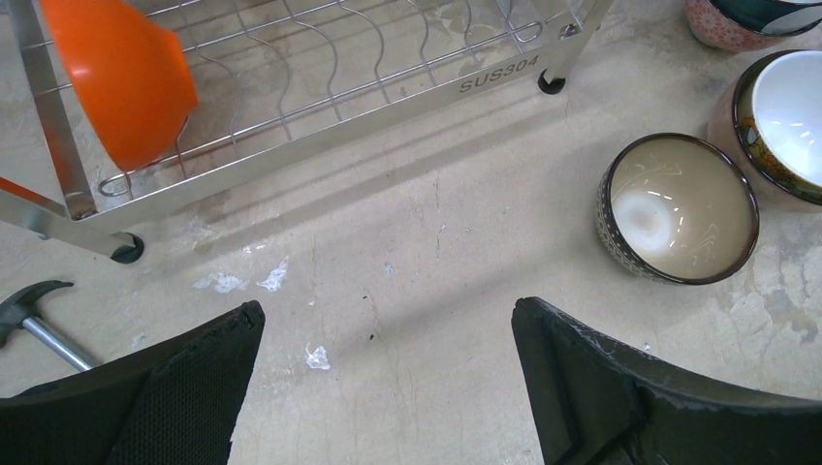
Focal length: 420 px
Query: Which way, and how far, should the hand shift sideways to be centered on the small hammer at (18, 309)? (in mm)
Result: 271 to the left
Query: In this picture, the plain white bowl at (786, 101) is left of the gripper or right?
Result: right
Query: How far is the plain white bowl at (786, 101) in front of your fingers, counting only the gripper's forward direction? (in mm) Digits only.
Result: 222
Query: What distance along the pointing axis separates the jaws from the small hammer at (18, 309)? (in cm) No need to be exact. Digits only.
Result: 8
